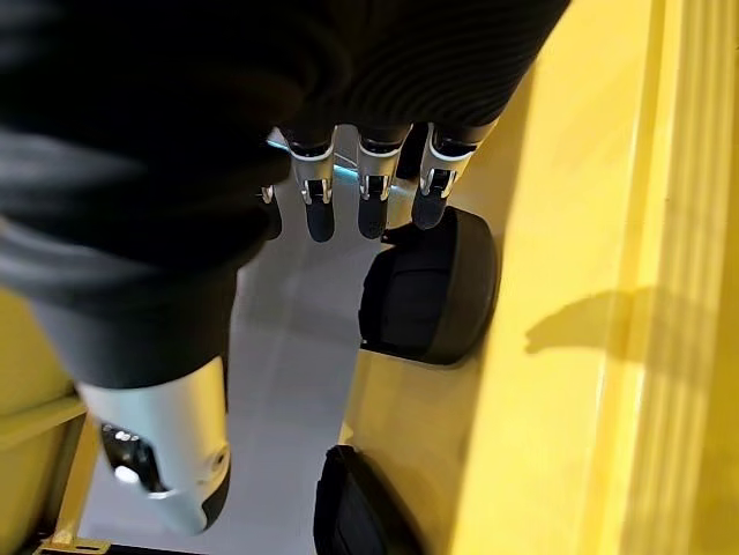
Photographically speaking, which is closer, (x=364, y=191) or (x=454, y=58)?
(x=454, y=58)

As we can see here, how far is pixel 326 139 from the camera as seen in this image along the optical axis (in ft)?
0.454

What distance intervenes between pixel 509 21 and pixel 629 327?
0.743ft

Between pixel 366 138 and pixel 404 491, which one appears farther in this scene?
pixel 404 491

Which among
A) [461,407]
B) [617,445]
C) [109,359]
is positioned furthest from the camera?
[461,407]

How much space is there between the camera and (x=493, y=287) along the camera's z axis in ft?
1.101

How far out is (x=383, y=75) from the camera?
0.242 ft

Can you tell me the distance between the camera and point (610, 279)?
9.32 inches

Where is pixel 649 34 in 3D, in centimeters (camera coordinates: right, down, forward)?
(20.4, -18.0, 24.8)

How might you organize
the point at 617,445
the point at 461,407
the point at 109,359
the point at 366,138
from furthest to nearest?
the point at 461,407 > the point at 617,445 > the point at 366,138 > the point at 109,359

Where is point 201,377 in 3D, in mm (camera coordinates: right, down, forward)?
(-31, 17, 75)

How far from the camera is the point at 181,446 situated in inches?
3.06

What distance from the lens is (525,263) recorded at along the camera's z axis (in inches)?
12.28

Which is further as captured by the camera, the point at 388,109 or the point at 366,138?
the point at 366,138

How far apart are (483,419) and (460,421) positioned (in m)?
0.031

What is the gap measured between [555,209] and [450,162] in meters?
0.192

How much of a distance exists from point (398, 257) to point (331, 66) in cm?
45.7

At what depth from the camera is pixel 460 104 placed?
85 mm

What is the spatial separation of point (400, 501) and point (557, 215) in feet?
1.092

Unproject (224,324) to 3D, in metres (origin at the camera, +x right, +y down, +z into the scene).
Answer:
(-0.027, 0.006, 0.077)

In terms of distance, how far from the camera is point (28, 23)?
39mm

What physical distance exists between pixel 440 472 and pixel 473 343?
0.422 feet

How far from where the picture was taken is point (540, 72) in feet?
1.153
